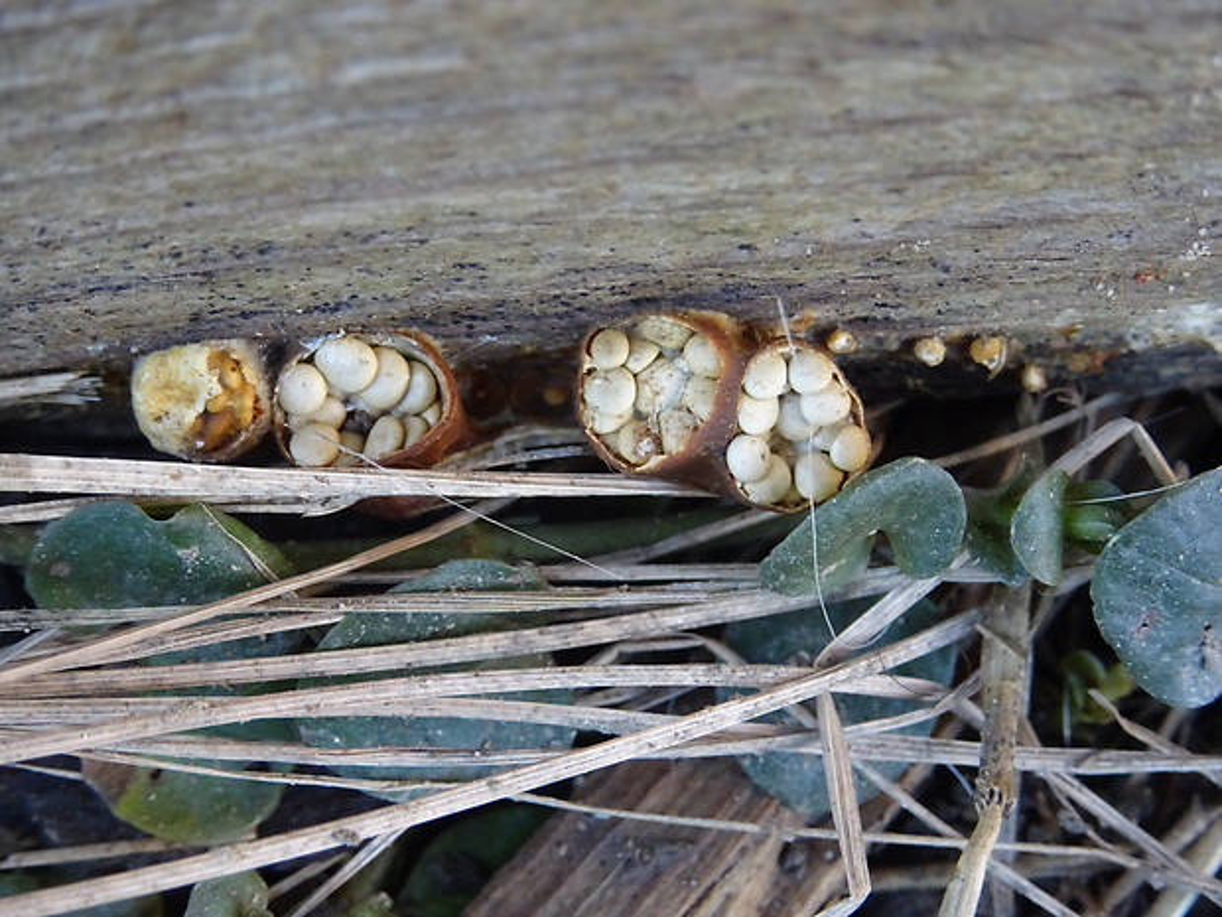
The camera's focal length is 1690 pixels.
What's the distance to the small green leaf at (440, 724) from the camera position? About 70 mm
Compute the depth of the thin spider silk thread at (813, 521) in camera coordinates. About 65 mm
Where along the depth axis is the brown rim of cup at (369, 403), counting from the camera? About 70 mm
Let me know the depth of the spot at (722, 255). About 63 mm
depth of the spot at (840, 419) About 68 mm
